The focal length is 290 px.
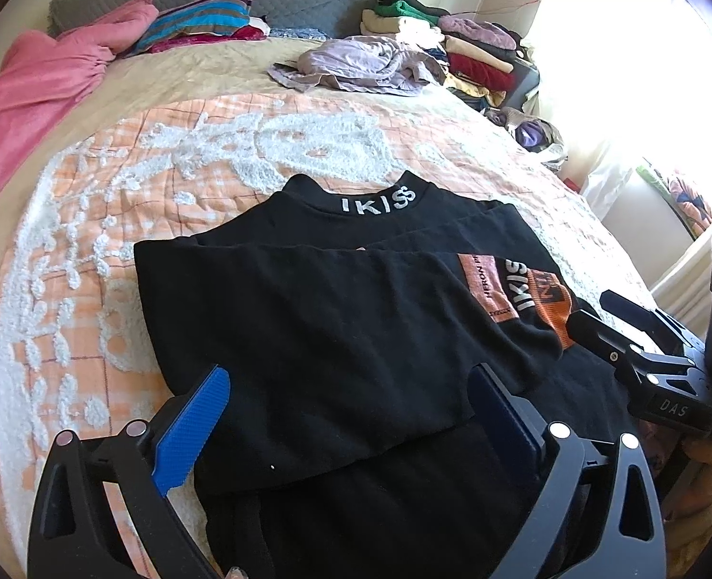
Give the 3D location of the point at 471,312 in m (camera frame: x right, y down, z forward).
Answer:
(0.084, 0.017, 0.203)

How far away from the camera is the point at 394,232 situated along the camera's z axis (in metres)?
0.25

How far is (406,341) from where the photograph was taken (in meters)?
0.17

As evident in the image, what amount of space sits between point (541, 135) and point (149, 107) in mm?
1704

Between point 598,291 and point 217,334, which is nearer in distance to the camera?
point 217,334

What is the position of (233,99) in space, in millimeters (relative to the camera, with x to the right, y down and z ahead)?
(-193, -304, 370)

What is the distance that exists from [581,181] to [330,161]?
173.7cm

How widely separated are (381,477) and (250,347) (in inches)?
3.89

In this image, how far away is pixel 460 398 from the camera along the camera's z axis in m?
0.16

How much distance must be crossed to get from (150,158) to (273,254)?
24.6cm

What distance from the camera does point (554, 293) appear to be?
0.784 ft

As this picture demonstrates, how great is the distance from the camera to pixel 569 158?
1296 millimetres

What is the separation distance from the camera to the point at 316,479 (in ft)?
0.40

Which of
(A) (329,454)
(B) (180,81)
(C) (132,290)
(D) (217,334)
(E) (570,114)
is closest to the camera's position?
(A) (329,454)

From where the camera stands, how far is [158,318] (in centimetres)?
13.9

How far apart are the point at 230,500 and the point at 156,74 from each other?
3.167 ft

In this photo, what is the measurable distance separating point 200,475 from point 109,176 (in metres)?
0.33

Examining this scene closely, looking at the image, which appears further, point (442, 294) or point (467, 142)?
point (467, 142)

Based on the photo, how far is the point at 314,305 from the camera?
0.17 meters

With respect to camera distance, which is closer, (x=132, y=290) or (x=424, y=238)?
(x=132, y=290)

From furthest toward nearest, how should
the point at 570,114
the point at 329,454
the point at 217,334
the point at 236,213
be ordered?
the point at 570,114 > the point at 236,213 > the point at 217,334 > the point at 329,454

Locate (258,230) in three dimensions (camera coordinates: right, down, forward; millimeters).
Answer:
(-72, -44, 208)

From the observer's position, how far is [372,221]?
0.826ft
